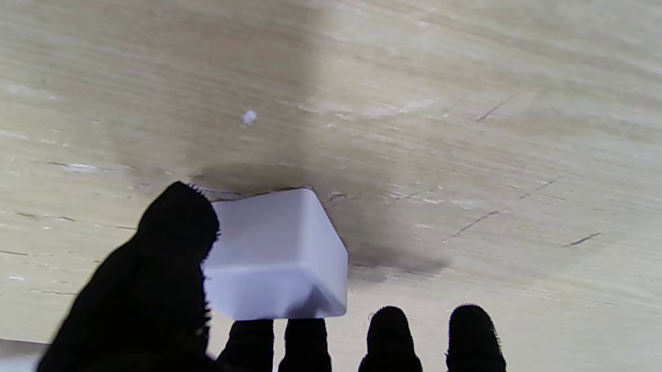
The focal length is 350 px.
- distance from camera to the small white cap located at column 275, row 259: 10.3 centimetres.
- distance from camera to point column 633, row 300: 20.7 centimetres.
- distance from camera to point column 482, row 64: 8.5 centimetres.
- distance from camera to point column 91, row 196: 13.3 centimetres.
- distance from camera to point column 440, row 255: 16.9 centimetres.
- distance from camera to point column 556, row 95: 9.2 centimetres.
